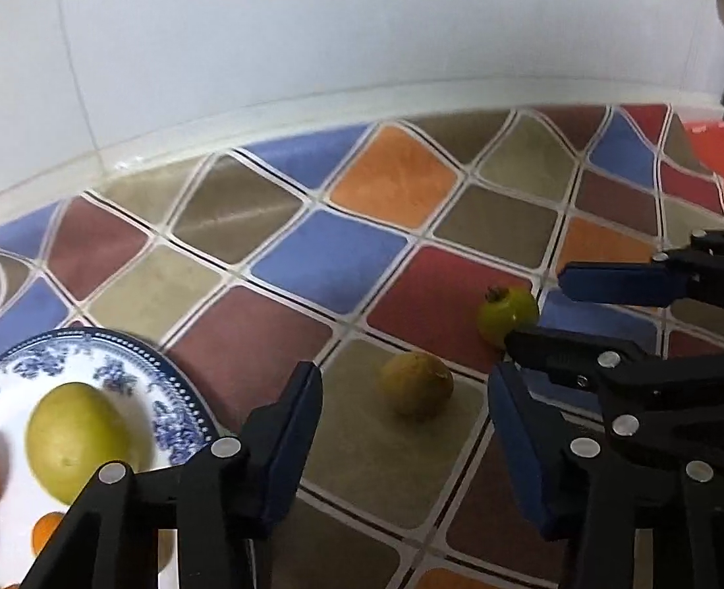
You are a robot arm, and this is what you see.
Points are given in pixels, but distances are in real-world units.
### I want to know how far pixel (574, 233) is from pixel (533, 286).
6.4 centimetres

### Depth reading at pixel (137, 293)?
21.7 centimetres

### Could you estimate how far pixel (574, 233) is from the camera?
23.5 centimetres

### how much deeper in the frame is pixel (659, 153) than pixel (533, 286)
9.7 centimetres

### Could you estimate how far pixel (132, 244) is from the camera?
24.3 centimetres

### Check whether the distance from the camera to pixel (522, 448) is below 20 centimetres.
Yes

### how far is it pixel (132, 244) to pixel (659, 153)
46.6 centimetres

### How much distance separates the camera from pixel (177, 113)?
23.2 centimetres

